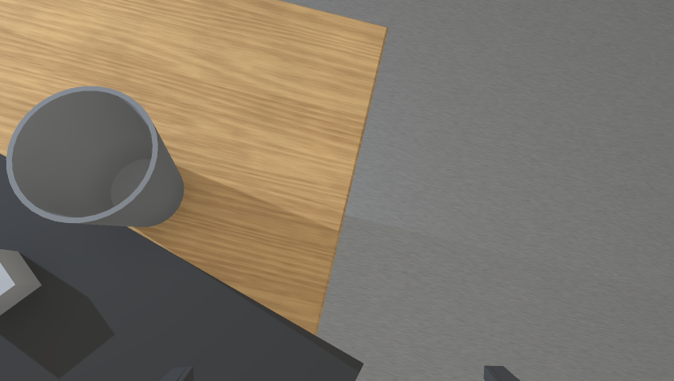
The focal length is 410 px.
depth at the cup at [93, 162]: 29 centimeters
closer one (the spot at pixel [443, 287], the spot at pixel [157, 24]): the spot at pixel [157, 24]
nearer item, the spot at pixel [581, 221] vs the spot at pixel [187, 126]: the spot at pixel [187, 126]
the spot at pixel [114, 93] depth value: 24 centimeters
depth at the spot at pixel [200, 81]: 35 centimeters
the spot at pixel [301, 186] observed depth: 33 centimeters
